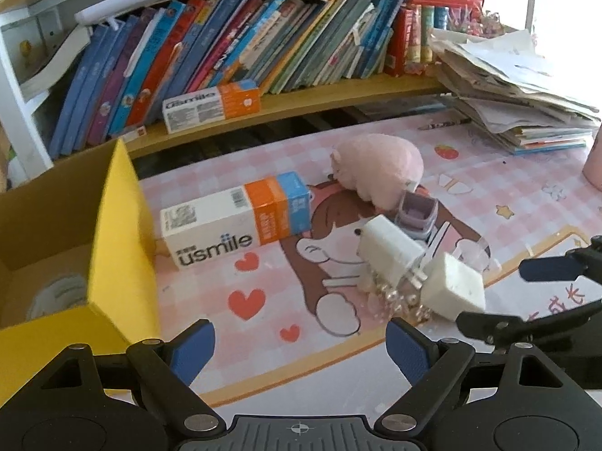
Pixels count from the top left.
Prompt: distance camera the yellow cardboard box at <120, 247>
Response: 0.239 m.

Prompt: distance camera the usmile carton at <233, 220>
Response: 0.315 m.

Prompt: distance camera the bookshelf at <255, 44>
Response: 0.472 m.

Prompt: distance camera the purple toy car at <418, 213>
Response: 0.325 m.

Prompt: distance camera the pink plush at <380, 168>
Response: 0.335 m.

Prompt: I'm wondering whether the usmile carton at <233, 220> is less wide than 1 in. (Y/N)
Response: N.

